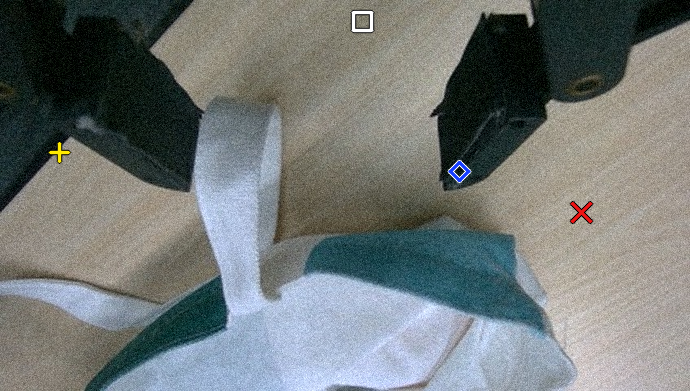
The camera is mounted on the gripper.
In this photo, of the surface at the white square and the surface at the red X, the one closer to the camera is the surface at the white square.
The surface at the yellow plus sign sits 17.9 cm from the camera.
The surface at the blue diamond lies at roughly 8.8 cm from the camera.
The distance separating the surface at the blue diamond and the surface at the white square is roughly 10.1 cm.
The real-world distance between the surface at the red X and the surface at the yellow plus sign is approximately 28.5 cm.
